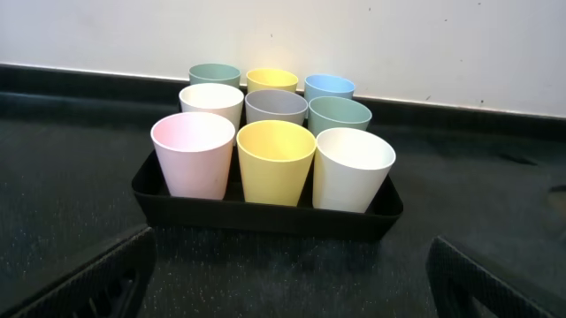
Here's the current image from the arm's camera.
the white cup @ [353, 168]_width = 65 millimeters
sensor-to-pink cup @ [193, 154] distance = 241 millimeters
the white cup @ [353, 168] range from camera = 244 millimeters
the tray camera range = 269 millimeters
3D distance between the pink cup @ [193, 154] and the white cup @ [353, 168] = 136 millimeters
